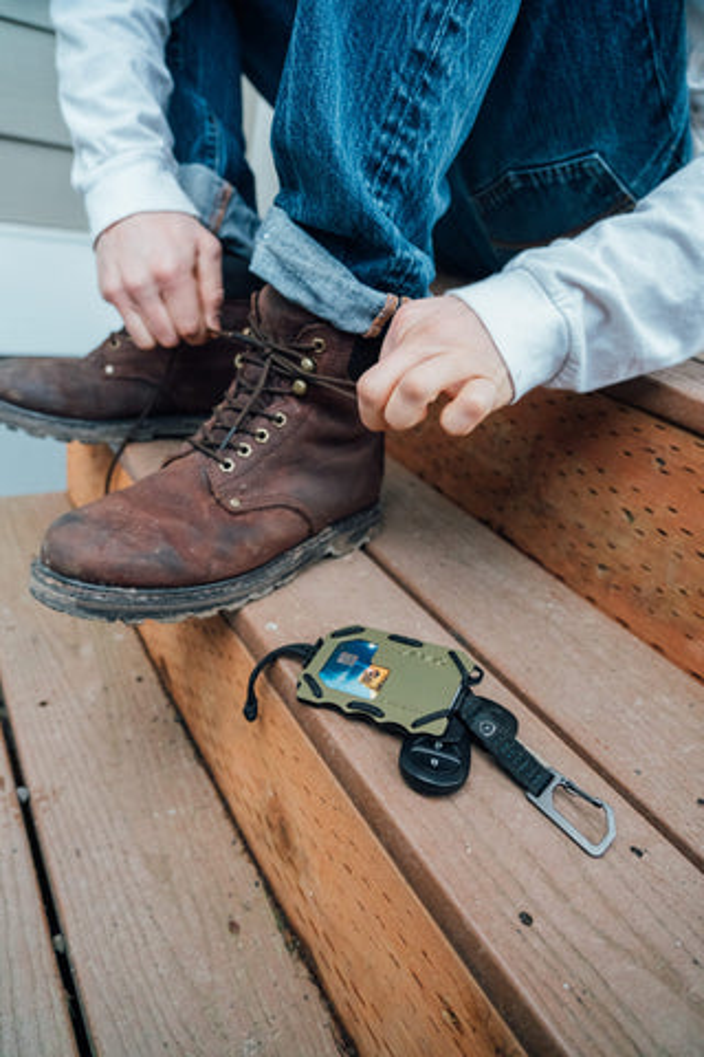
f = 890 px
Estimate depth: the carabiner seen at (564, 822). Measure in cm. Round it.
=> Roughly 53 cm from the viewpoint.
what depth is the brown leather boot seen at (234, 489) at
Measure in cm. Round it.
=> It's roughly 70 cm from the lens.
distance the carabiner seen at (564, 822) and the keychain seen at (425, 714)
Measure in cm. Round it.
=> About 10 cm apart.
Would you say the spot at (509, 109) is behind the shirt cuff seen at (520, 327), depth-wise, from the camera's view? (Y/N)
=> Y
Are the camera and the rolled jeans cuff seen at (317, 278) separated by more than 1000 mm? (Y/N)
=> N
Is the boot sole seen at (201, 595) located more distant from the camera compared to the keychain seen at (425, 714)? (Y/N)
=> Y
